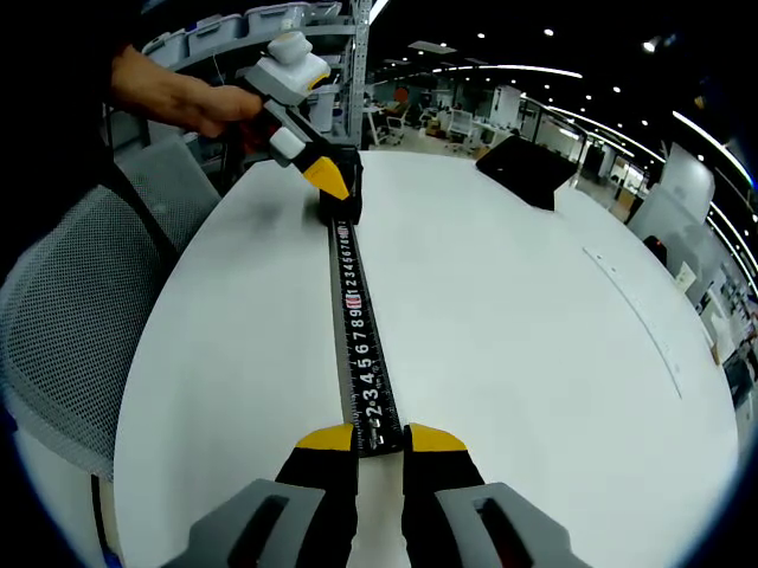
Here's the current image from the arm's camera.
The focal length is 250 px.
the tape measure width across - 2.7 centimetres.
